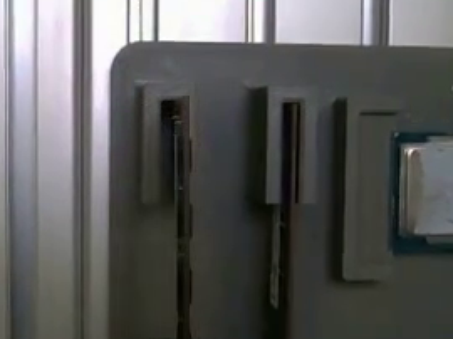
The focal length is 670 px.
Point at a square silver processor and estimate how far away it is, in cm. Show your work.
Pixel: (448, 175)
Opposite edges: (447, 241), (450, 137)
Apparent span = √((450 - 447)² + (241 - 137)²) = 104 px
True span ≈ 3.3 cm
Distance from the camera = focal length × true span / apparent span = 670 × 3.3 / 104 = 21.3 cm
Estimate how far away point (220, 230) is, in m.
0.213
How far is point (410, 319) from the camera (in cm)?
21.8
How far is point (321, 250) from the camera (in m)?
0.215
